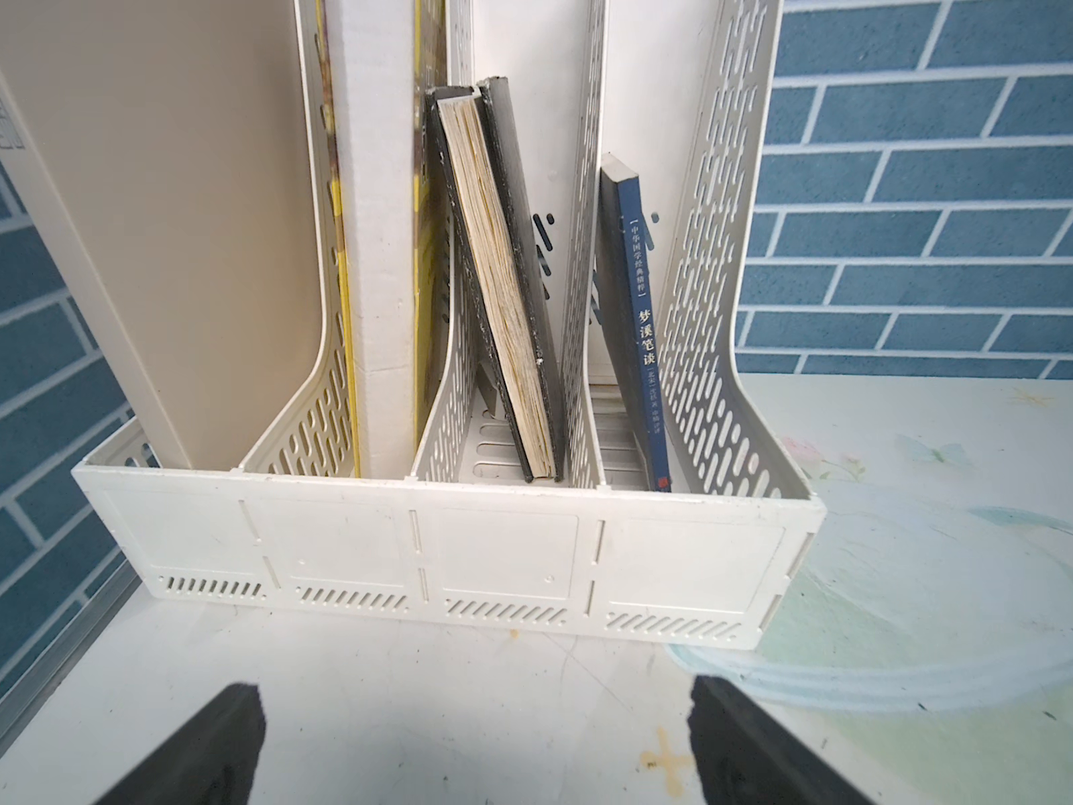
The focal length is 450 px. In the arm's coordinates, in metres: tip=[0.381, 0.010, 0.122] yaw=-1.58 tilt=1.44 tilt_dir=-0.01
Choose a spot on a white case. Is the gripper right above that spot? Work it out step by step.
White case: pixel (446, 546)
Going straight down, the gripper lands: below the picture
Gap right in the picture ≈ -0.013 m
Gap up in the picture ≈ 0.093 m
Picture right, in the arm's axes = (cos(yaw), sin(yaw)) = (cos(-1.58), sin(-1.58)) = (-0.009, -1.000)
Picture up, in the arm's axes = (-sin(yaw), cos(yaw)) = (1.000, -0.009)
Move = gap right * picture right + gap up * picture up = -0.013 * (-0.009, -1.000) + 0.093 * (1.000, -0.009) = (0.093, 0.012) m
New position = tip + move = (0.381, 0.010) + (0.093, 0.012) = (0.474, 0.022) m
Distance to move = sqrt(0.093^2 + 0.012^2) = 0.094 m
Lined up (within 0.02 m)? 0.094 >= 0.02, so no
